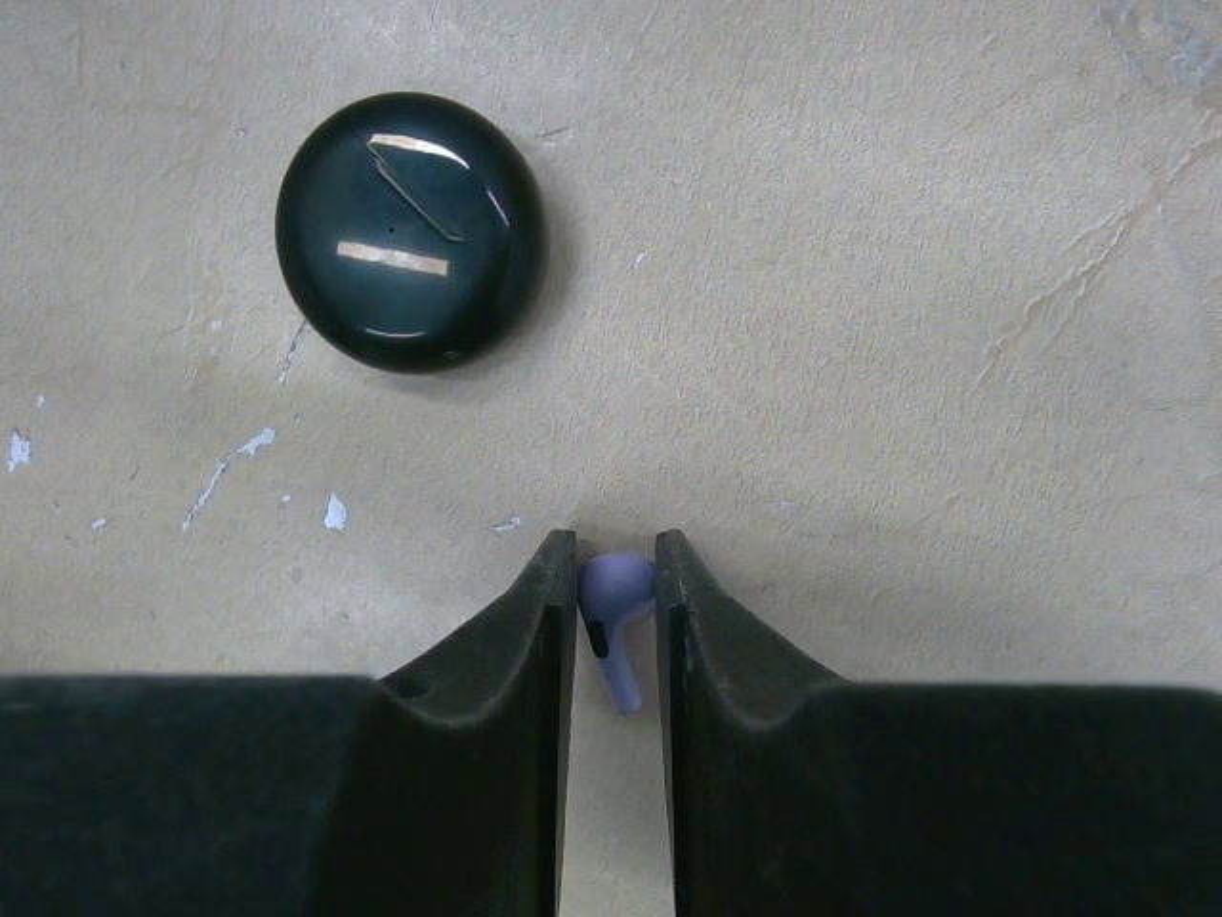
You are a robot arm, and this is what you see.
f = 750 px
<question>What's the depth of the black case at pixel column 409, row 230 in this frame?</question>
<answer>0.127 metres</answer>
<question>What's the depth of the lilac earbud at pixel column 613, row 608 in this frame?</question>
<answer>0.144 metres</answer>
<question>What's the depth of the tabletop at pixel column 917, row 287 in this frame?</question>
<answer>0.143 metres</answer>
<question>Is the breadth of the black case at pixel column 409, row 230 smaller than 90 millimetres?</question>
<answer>yes</answer>
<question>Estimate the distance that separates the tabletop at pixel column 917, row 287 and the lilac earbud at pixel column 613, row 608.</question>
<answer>0.084 metres</answer>
